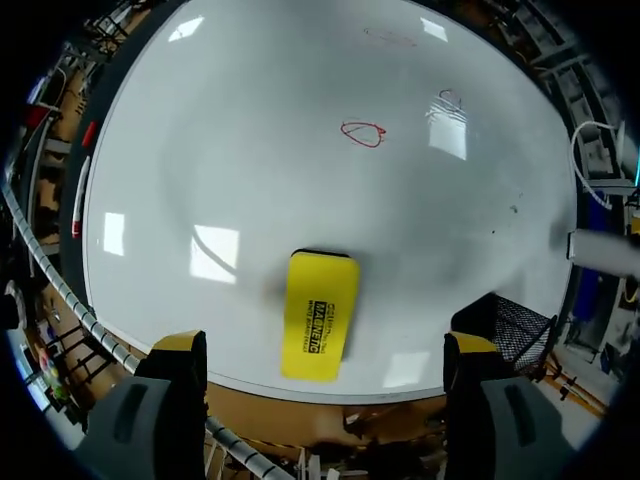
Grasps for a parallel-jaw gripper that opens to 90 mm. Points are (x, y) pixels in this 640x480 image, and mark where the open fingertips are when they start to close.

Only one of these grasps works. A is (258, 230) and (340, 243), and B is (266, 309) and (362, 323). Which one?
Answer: B

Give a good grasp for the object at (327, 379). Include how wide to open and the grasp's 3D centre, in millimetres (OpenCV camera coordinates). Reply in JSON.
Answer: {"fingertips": [[272, 310], [357, 320]], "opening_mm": 71, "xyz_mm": [-8, 60, 167]}

